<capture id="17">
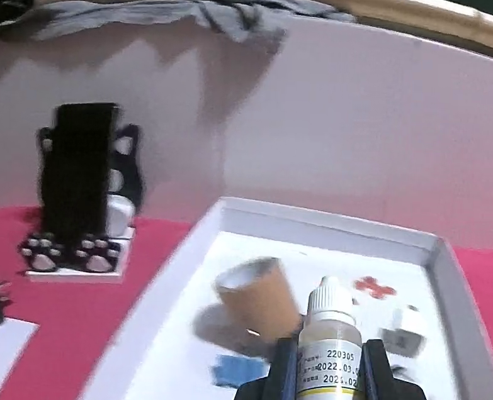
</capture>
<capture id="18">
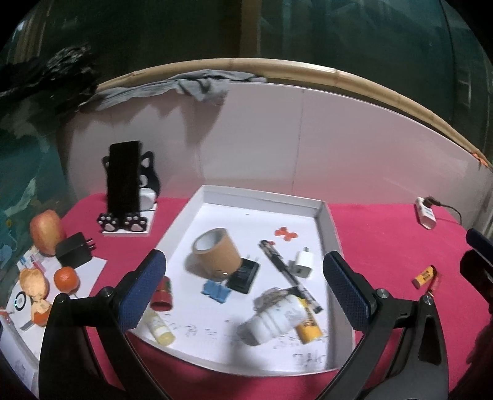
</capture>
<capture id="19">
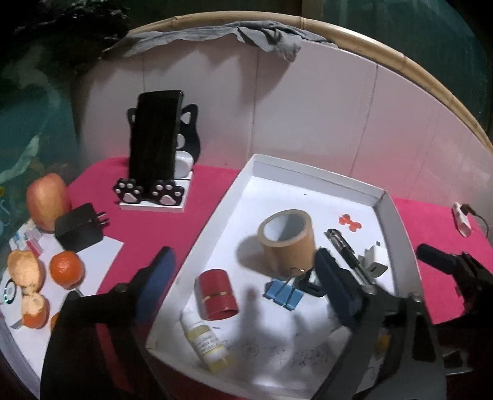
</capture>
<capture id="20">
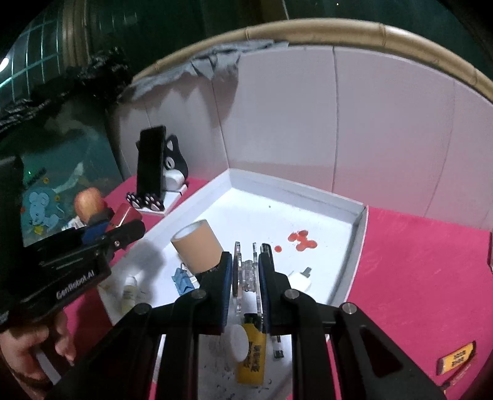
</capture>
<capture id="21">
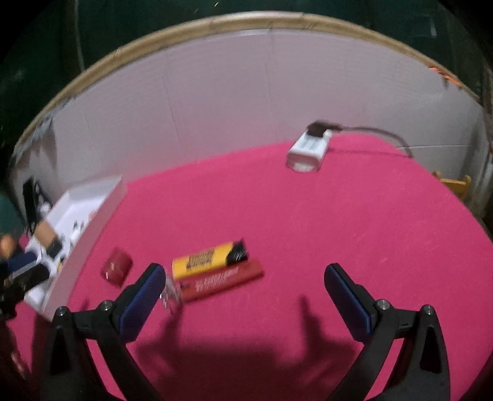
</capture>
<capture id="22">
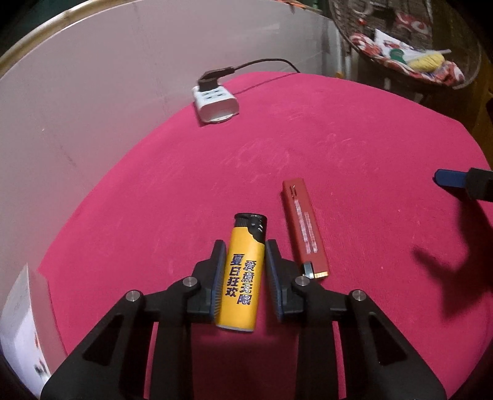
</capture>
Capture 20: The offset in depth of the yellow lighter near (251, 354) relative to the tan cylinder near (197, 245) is -6.5 cm.
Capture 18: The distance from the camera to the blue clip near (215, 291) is 22.1 cm.
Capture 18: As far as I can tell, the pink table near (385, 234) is 32.4 cm from the camera.
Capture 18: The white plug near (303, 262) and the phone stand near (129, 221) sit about 28.6 cm from each other.
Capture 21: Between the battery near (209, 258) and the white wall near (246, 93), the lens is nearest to the battery.
